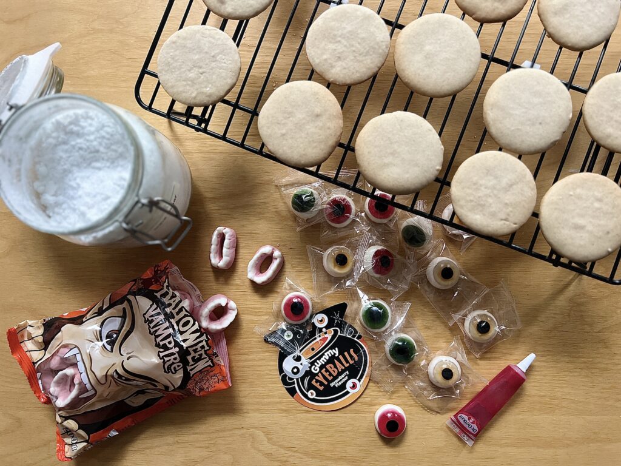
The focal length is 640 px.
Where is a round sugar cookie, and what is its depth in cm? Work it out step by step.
Location: (399, 153)
Endpoints: (356, 144), (443, 161)
Apparent span = sqrt((443 - 356)**2 + (161 - 144)**2) = 89 px
Physical span ~ 6.2 cm
Depth = focal length * physical span / apparent span = 640 * 6.2 / 89 = 44.6 cm
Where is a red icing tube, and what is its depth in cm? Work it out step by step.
Location: (489, 401)
Endpoints: (458, 435), (533, 354)
Apparent span = sqrt((533 - 458)**2 + (435 - 354)**2) = 110 px
Physical span ~ 8.6 cm
Depth = focal length * physical span / apparent span = 640 * 8.6 / 110 = 50.0 cm
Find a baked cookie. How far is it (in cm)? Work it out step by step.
Location: (527, 110)
Endpoints: (484, 119), (570, 102)
Apparent span = sqrt((570 - 484)**2 + (119 - 102)**2) = 88 px
Physical span ~ 6.1 cm
Depth = focal length * physical span / apparent span = 640 * 6.1 / 88 = 44.4 cm
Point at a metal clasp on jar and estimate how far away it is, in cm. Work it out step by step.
Location: (166, 210)
Endpoints: (125, 215), (188, 232)
Apparent span = sqrt((188 - 125)**2 + (232 - 215)**2) = 65 px
Physical span ~ 4.2 cm
Depth = focal length * physical span / apparent span = 640 * 4.2 / 65 = 41.4 cm
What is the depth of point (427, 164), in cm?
44.1
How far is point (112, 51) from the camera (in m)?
0.513
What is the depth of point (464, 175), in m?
0.441
